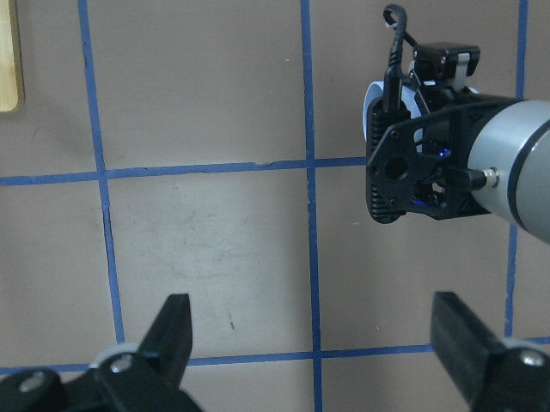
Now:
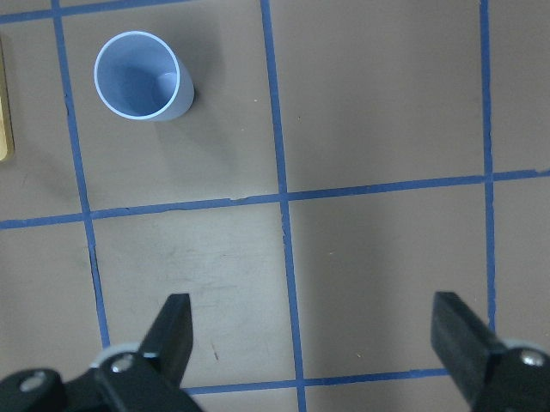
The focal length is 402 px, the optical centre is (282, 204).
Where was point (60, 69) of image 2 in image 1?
[79, 15]
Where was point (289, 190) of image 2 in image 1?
[316, 157]
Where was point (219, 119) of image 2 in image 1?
[248, 78]
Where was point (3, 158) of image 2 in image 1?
[12, 108]
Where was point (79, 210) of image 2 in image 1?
[93, 169]
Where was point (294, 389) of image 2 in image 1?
[310, 361]
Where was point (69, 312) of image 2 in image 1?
[78, 276]
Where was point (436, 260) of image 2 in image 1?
[461, 234]
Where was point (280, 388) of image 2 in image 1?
[296, 359]
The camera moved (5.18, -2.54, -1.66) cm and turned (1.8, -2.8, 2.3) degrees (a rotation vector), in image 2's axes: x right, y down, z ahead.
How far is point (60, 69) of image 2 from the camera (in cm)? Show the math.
Same point in image 1: (79, 15)
Lens distortion: small
Without the rotation = (79, 15) rotated by (-1.8, 2.8, -2.3) degrees = (99, 42)
Disparity in x = 99 - 60 = 39 px
Pixels from centre = 99 - 282 = -183 px
Depth = (focal length × move right - pixels from centre × move ahead) / disparity = (402 × 5.18 - (-183) × (-1.66)) / 39 = (2082.36 - 303.78) / 39 = 1778.58 / 39 = 45.6 cm
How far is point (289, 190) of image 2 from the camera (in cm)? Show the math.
Same point in image 1: (316, 157)
Lens distortion: small
Without the rotation = (316, 157) rotated by (-1.8, 2.8, -2.3) degrees = (334, 168)
Disparity in x = 334 - 289 = 45 px
Pixels from centre = 334 - 282 = 52 px
Depth = (focal length × move right - pixels from centre × move ahead) / disparity = (402 × 5.18 - 52 × (-1.66)) / 45 = (2082.36 - (-86.32)) / 45 = 2168.68 / 45 = 48.2 cm
